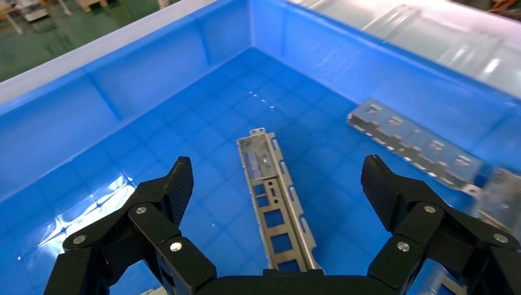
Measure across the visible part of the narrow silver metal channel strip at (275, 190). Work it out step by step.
Physical size: about 12.3 cm
Endpoints: (259, 128), (295, 265)
Apparent size = sqrt((295 - 259)^2 + (265 - 128)^2) = 142 px
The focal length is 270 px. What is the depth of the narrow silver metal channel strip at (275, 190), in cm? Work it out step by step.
Distance = focal length * physical size / apparent size = 270 * 12.3 / 142 = 23.4 cm
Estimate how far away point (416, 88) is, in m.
0.24
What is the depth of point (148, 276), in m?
0.21
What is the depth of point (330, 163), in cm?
25.9
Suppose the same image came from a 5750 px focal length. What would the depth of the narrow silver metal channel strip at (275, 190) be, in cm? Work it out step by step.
Distance = focal length * physical size / apparent size = 5750 * 12.3 / 142 = 498.1 cm
